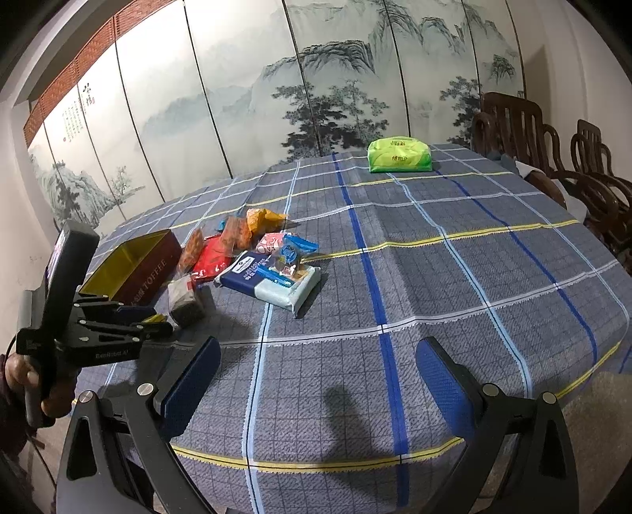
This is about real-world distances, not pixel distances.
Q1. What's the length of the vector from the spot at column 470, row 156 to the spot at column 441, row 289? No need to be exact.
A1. approximately 52 cm

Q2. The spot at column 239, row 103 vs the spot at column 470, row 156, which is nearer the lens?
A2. the spot at column 470, row 156

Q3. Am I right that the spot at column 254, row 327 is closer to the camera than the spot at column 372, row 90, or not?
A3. yes

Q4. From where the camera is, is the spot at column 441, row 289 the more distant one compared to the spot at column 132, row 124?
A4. no

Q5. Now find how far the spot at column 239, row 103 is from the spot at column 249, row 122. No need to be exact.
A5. approximately 12 cm

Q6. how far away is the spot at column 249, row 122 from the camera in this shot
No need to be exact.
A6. approximately 102 cm

